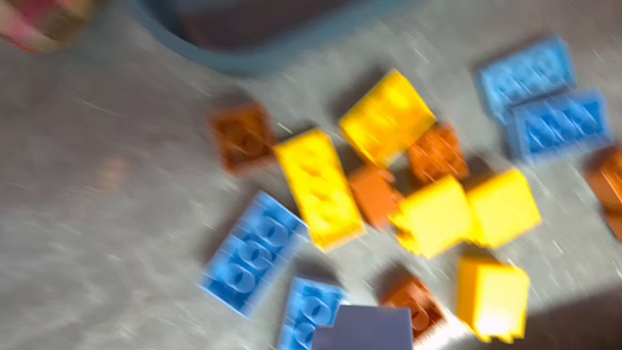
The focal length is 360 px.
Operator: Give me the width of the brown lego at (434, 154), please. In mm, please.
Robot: 34 millimeters.
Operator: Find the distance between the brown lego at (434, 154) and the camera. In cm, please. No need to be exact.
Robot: 23 centimeters.
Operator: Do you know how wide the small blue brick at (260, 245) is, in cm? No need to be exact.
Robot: 3 centimeters.
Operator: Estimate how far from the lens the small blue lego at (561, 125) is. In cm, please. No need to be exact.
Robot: 24 centimeters.
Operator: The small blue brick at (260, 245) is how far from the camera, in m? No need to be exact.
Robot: 0.22 meters.
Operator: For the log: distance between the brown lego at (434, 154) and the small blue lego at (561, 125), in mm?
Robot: 93 millimeters.
